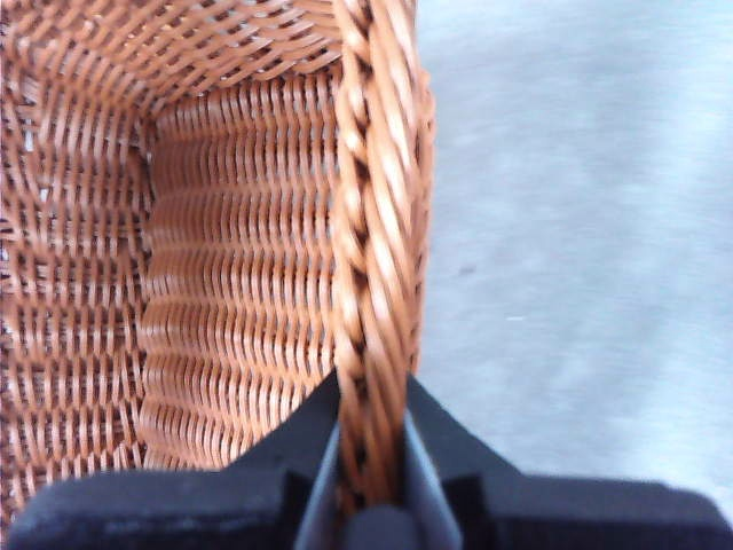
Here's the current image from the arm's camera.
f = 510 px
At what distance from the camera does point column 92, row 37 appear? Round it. 7 inches
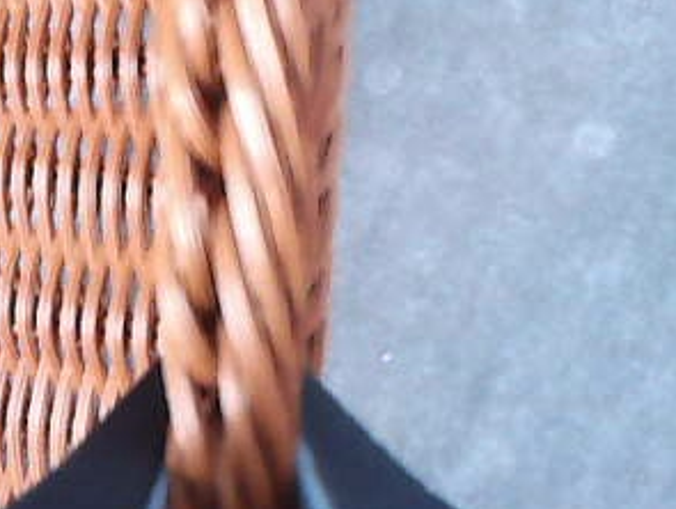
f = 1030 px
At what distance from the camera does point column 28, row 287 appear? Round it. 7 inches
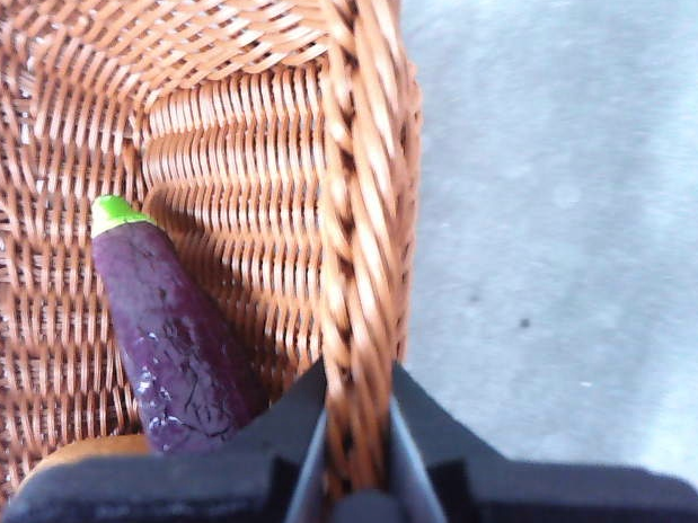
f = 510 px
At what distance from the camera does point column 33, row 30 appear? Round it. 8 inches
